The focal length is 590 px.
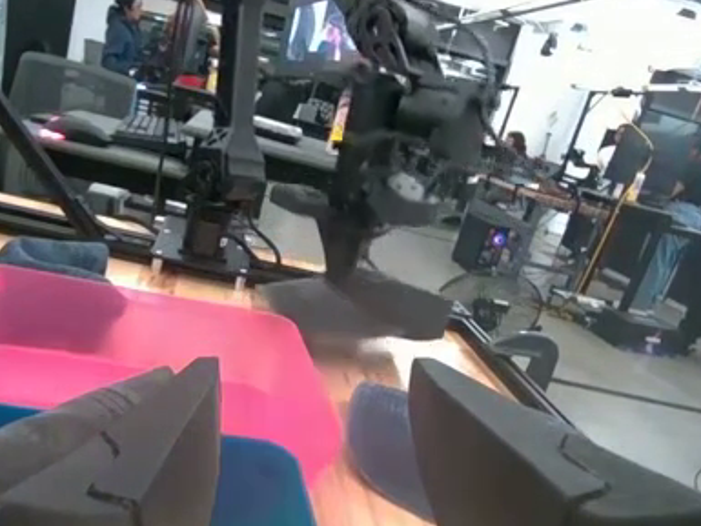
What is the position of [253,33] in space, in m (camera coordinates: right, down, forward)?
(-0.114, -0.266, 0.686)

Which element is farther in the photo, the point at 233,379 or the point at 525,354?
the point at 525,354

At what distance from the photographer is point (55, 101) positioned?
6.715ft

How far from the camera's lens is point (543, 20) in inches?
185.68

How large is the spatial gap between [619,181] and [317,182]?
3.77m

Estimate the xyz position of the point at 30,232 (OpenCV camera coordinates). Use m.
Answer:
(-0.398, -0.039, 0.689)

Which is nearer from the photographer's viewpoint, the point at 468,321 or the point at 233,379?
the point at 233,379

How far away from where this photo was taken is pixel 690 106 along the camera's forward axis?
4.50m

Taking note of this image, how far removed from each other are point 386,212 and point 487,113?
0.12m

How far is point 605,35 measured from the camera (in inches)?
185.34

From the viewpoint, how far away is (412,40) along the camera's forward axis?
55.1 cm

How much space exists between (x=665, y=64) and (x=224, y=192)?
4.81 metres

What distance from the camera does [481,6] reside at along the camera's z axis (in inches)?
183.44

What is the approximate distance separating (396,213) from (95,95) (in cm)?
187.3

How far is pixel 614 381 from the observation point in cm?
354.7

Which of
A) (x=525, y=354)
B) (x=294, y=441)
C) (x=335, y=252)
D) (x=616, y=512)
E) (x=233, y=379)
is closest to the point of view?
(x=616, y=512)

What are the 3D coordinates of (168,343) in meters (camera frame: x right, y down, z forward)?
(-0.155, 0.068, 0.485)

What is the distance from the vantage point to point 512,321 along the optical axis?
3131mm

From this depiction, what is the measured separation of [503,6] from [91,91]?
3517mm

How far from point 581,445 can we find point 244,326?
44.2cm

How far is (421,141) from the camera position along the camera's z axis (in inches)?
21.63

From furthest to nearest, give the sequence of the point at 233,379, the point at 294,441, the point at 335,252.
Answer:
the point at 335,252 → the point at 233,379 → the point at 294,441

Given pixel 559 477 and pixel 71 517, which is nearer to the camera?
pixel 71 517
